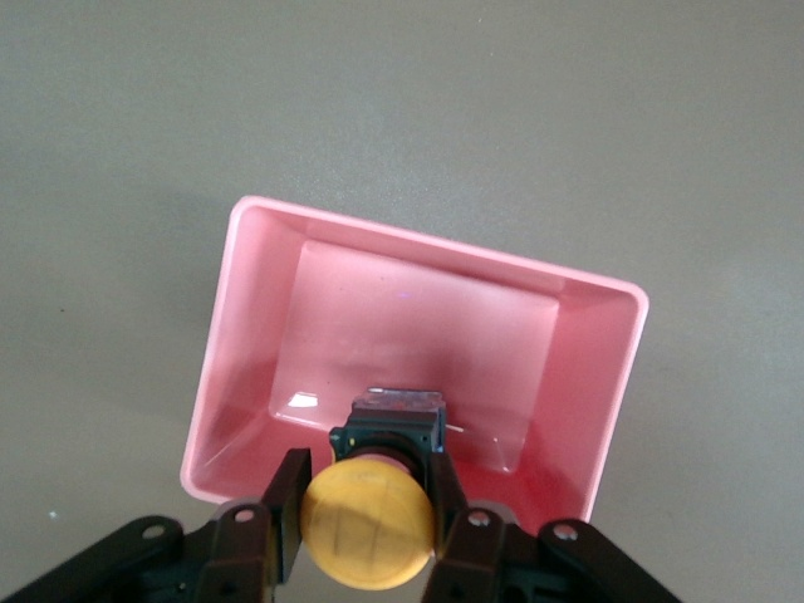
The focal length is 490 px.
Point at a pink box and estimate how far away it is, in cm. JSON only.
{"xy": [336, 307], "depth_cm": 23.4}
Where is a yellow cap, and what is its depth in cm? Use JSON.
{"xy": [367, 514], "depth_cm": 13.2}
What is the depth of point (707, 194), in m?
0.226
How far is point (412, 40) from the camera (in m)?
0.225
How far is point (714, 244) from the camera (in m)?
0.228
